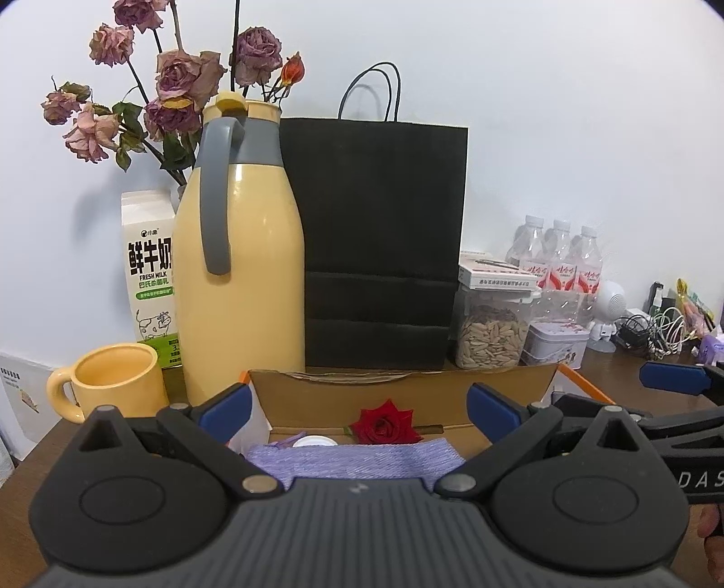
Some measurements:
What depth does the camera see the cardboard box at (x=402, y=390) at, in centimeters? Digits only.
30.3
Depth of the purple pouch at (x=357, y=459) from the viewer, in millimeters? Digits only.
203
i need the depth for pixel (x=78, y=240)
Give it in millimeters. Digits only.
499
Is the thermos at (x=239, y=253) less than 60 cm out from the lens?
Yes.
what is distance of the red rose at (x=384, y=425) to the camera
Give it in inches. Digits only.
11.1
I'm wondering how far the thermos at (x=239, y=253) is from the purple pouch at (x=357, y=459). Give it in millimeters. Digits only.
185
